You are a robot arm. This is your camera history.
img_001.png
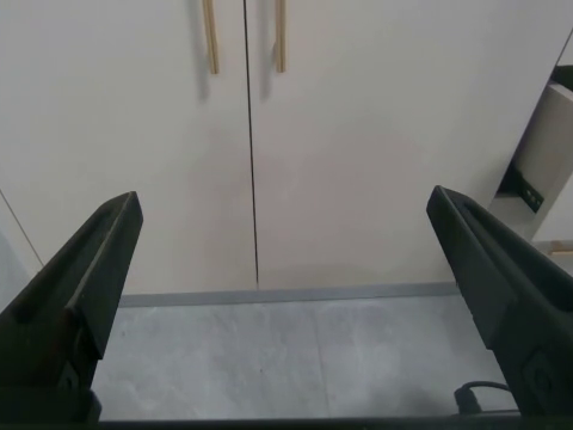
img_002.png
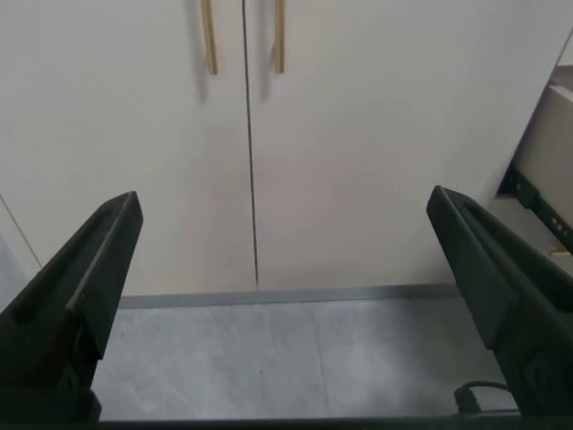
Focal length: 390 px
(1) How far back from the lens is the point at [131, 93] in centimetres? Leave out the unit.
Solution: 47.8
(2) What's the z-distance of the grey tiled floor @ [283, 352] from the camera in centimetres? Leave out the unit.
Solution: 77.6
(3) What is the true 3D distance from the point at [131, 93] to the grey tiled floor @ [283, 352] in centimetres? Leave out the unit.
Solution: 55.7
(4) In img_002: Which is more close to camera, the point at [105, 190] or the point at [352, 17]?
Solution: point at [352, 17]
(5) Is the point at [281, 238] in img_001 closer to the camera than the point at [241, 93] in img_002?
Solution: No.
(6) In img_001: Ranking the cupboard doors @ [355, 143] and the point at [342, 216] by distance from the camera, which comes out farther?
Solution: point at [342, 216]
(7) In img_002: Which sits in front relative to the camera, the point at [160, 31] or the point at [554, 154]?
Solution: point at [160, 31]
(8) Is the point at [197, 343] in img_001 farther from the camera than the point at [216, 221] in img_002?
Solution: Yes.
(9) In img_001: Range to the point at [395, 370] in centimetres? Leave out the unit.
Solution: 75.6
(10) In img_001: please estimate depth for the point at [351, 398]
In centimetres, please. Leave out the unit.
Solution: 71.3
